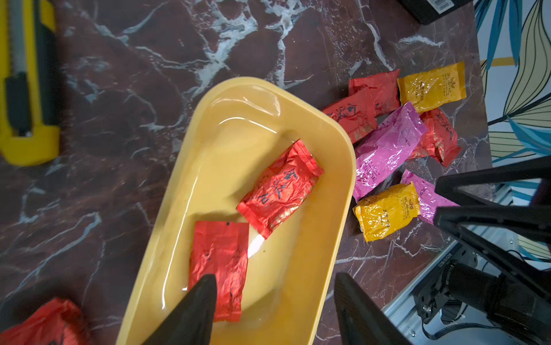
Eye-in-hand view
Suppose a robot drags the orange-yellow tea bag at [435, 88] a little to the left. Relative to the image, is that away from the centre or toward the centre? Toward the centre.
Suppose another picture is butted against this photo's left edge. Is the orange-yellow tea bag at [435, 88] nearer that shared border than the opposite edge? No.
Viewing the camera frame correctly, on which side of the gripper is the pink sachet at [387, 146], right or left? Right.
